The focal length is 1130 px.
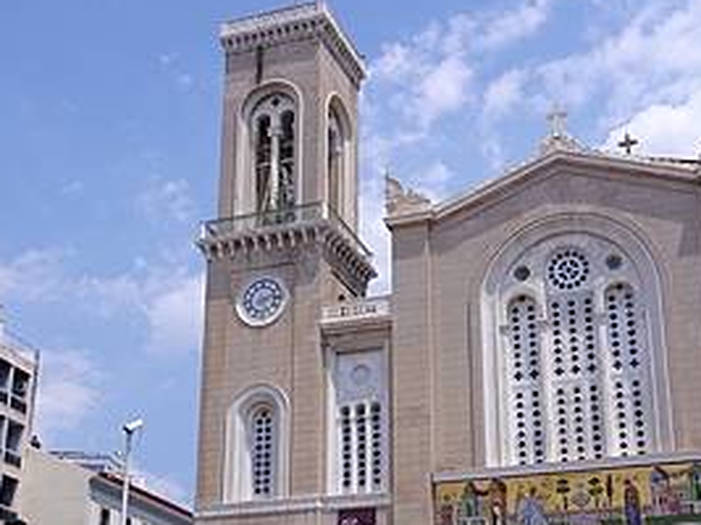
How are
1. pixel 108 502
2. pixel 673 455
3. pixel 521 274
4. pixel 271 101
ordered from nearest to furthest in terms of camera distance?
pixel 673 455 → pixel 521 274 → pixel 271 101 → pixel 108 502

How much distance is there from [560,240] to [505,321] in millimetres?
3088

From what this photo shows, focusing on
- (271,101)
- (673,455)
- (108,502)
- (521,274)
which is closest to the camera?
(673,455)

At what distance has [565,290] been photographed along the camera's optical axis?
1355 inches

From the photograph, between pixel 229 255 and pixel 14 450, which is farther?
pixel 14 450

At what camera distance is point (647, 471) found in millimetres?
30007

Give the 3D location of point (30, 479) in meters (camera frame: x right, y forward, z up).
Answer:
(-14.37, 50.64, -9.75)

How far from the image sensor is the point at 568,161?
35354 mm

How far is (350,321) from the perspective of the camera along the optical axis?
118 ft

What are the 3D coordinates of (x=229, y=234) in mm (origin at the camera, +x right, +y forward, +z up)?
(-4089, 38753, 906)

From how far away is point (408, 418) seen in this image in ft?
110

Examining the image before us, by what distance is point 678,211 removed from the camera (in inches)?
1313

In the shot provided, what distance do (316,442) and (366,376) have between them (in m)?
2.70

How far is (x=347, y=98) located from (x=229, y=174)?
584cm

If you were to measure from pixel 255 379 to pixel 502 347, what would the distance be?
8.07m

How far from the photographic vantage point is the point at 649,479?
98.1ft

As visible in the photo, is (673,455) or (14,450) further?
(14,450)

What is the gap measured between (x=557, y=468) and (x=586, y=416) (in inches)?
84.3

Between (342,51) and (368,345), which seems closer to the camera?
(368,345)

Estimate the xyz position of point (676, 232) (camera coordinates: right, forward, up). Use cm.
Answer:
(960, 3311, 88)

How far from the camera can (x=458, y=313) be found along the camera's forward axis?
34980mm

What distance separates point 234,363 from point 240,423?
6.76 ft

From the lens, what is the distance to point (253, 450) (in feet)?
118
